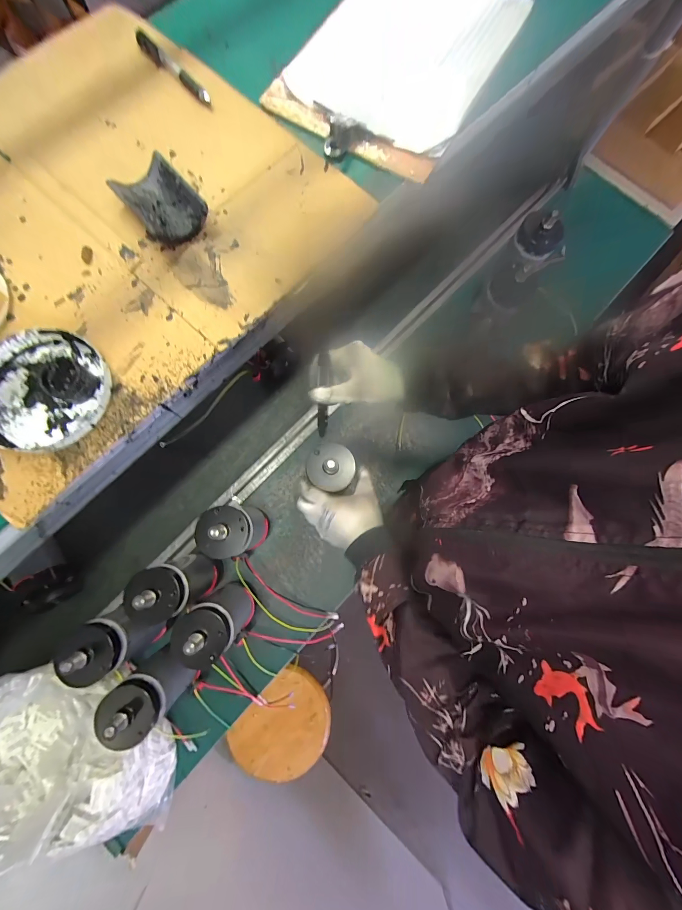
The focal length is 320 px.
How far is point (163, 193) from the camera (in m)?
0.346
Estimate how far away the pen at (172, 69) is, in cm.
43.7
